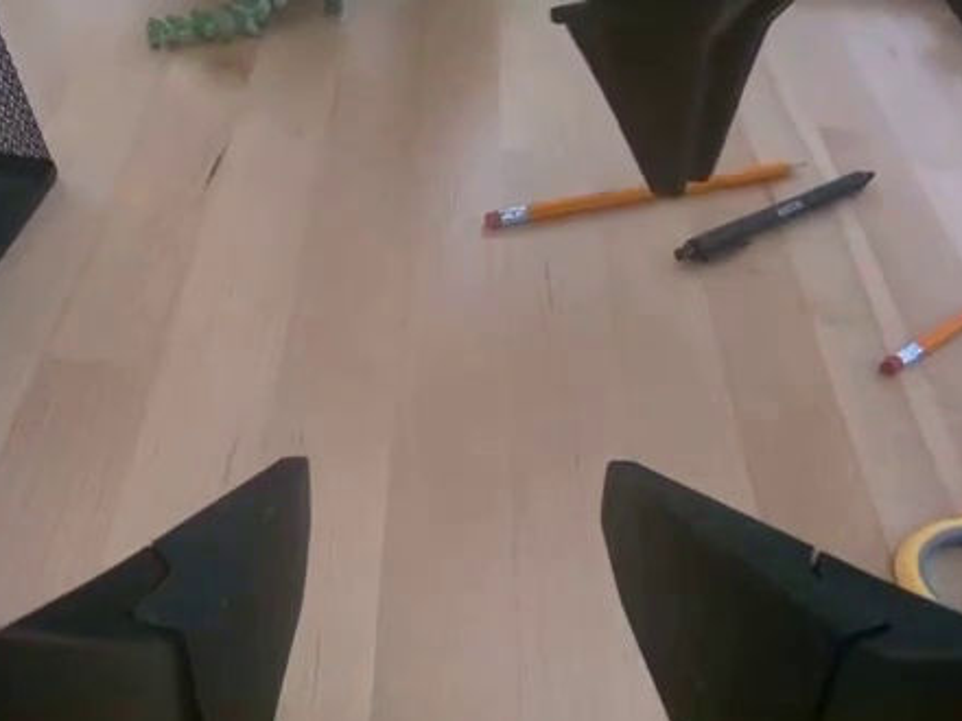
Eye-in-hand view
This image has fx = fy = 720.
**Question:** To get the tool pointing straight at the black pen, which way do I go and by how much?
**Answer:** right by 14.7 centimeters; up by 0.5 centimeters

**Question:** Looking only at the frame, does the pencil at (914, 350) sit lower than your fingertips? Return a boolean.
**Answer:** false

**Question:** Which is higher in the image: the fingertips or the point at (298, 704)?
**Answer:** the fingertips

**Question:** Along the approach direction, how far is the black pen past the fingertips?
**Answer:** 24.9 centimeters

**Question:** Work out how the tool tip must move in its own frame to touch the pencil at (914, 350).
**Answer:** right by 21.9 centimeters; down by 3.6 centimeters; forward by 20.4 centimeters

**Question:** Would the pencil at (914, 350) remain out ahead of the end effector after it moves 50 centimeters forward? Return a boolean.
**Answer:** false

